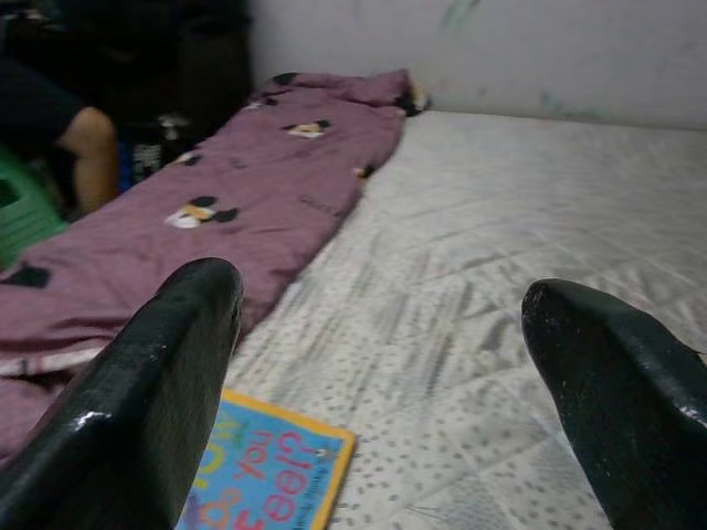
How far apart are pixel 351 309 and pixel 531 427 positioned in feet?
0.90

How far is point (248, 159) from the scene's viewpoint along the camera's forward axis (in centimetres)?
102.7

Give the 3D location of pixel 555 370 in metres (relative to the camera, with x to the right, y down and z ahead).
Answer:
(0.040, 0.021, 0.089)

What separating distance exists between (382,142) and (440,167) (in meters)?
0.16

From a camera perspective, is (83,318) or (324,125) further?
(324,125)

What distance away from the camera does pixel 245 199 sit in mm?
870

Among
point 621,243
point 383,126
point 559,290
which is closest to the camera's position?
point 559,290

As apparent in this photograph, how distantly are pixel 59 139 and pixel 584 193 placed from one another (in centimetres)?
123.8

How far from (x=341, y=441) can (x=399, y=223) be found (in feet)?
1.51

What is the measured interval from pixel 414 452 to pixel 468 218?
0.49m

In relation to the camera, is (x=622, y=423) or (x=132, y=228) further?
(x=132, y=228)

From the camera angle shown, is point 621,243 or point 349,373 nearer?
point 349,373

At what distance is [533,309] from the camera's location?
9.9cm

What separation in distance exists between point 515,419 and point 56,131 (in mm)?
1210

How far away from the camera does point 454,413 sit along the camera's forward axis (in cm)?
48.8

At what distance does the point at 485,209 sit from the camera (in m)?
0.86

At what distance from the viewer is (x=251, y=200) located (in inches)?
34.00

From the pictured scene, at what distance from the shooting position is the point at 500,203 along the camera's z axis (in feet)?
2.88

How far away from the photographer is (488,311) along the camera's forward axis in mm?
621

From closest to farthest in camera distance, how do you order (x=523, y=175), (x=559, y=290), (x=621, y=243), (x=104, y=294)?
(x=559, y=290), (x=104, y=294), (x=621, y=243), (x=523, y=175)

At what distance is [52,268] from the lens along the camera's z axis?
27.77 inches

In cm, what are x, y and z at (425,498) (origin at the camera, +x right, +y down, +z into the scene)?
(6.6, 21.5, 41.5)

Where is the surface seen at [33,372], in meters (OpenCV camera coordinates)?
(-0.350, 0.116, 0.491)
